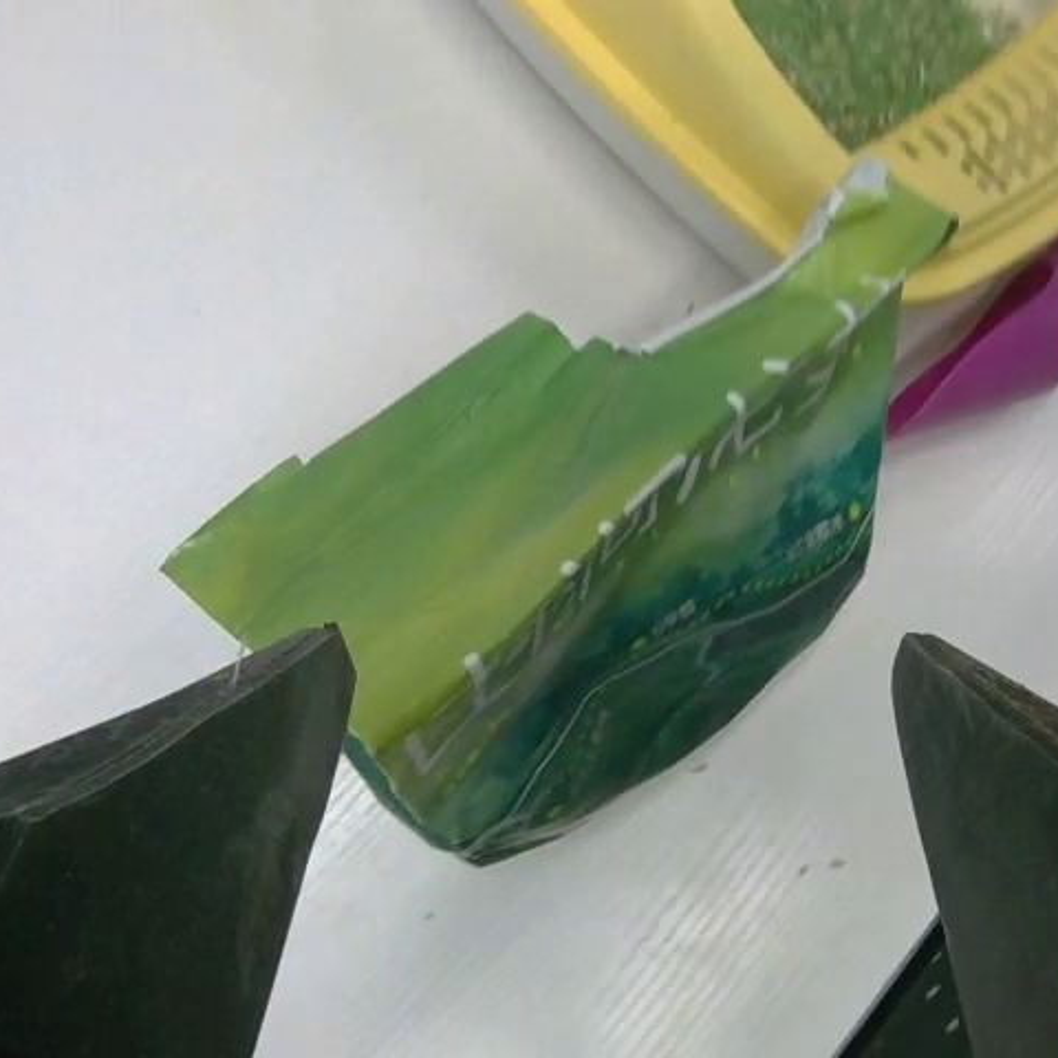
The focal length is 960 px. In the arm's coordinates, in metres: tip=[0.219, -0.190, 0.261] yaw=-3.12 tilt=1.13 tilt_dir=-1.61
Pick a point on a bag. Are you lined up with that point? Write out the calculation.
Bag: at (574, 541)
Spot straight below the gripper: (591, 705)
Gap right in the image ≈ -0.007 m
Gap up in the image ≈ 0.031 m
Image right, in the arm's axes = (cos(yaw), sin(yaw)) = (cos(-3.12), sin(-3.12)) = (-1.000, -0.022)
Image up, in the arm's axes = (-sin(yaw), cos(yaw)) = (0.022, -1.000)
Move = gap right · image right + gap up · image up = -0.007 · (-1.000, -0.022) + 0.031 · (0.022, -1.000) = (0.008, -0.031) m
Target = tip + move = (0.219, -0.190) + (0.008, -0.031) = (0.227, -0.221) m
Distance to move = √(0.008² + (-0.031)²) = 0.032 m
Lined up (within 0.02 m)? 0.032 ≥ 0.02, so no
